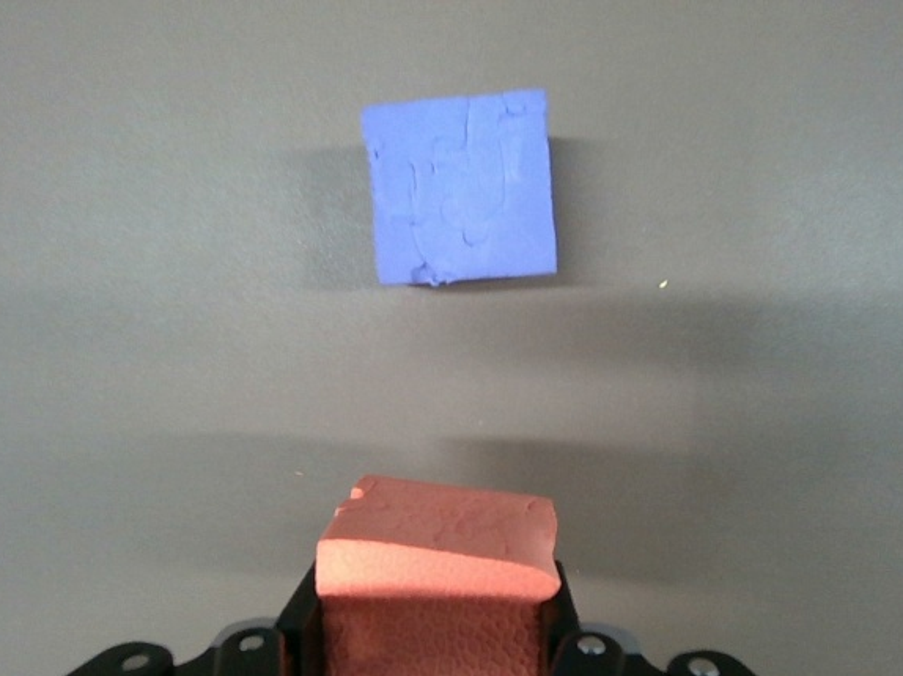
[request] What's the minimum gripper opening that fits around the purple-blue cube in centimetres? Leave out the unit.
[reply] 6.0
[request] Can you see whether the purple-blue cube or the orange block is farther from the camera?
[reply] purple-blue cube
